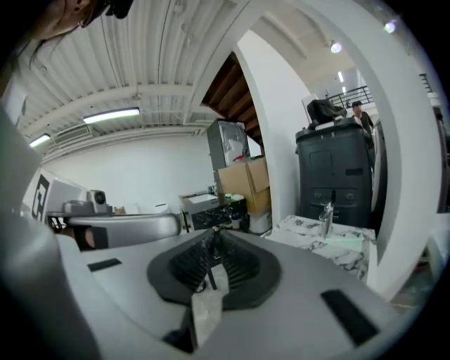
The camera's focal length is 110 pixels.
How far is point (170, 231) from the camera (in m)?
0.085
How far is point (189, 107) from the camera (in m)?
1.988
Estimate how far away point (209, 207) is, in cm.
79.9
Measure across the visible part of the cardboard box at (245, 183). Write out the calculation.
Real span ~ 45.9 cm
Edge pixels: (241, 163), (253, 213)
Span in pixels = sqrt((253 - 241)**2 + (213 - 163)**2) = 51 px
